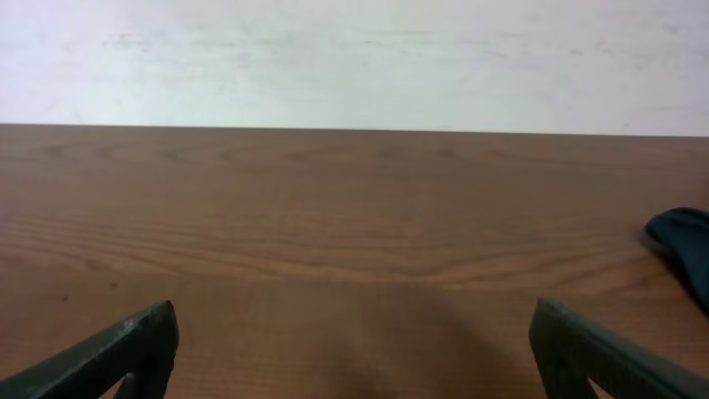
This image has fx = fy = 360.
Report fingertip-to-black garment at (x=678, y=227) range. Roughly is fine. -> 0.38 metres
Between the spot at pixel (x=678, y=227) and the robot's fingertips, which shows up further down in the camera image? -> the robot's fingertips
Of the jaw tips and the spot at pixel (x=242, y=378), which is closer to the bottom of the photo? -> the spot at pixel (x=242, y=378)
